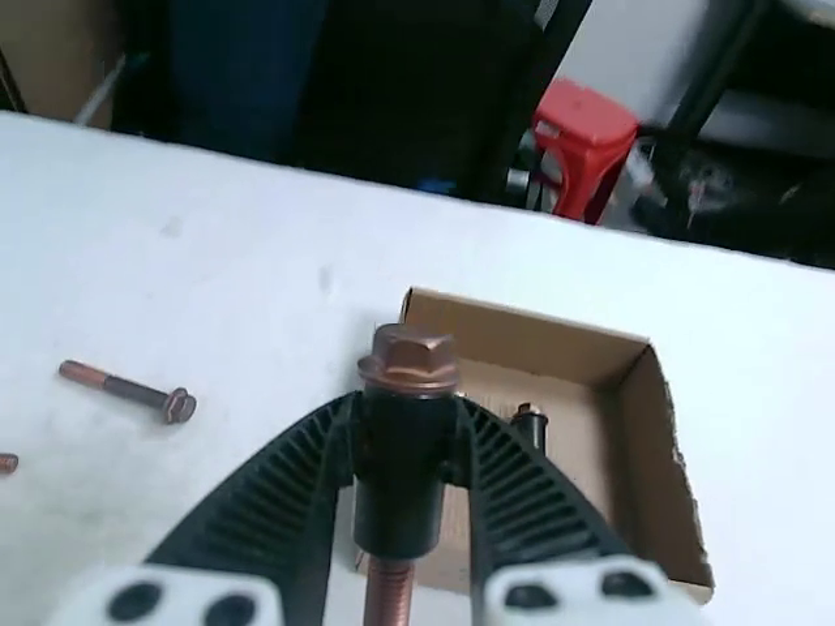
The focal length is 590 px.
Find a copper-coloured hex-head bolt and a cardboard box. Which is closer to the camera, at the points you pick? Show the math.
Copper-coloured hex-head bolt: pixel (175, 404), depth ≈ 29.5 cm
Cardboard box: pixel (595, 381), depth ≈ 36.6 cm
Compare the depths: 29.5 < 36.6
Answer: copper-coloured hex-head bolt
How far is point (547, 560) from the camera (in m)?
0.083
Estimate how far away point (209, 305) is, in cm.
35.6
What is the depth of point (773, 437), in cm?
37.9
